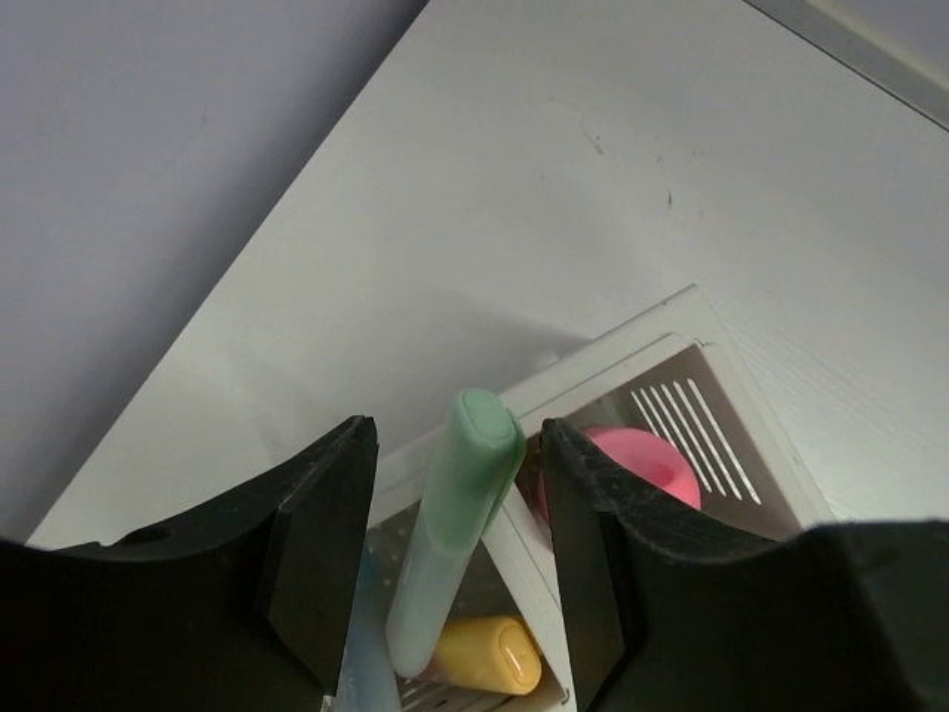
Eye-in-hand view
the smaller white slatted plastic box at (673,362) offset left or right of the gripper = Right by 3 inches
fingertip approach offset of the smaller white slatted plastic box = 2 inches
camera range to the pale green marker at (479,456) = 5 inches
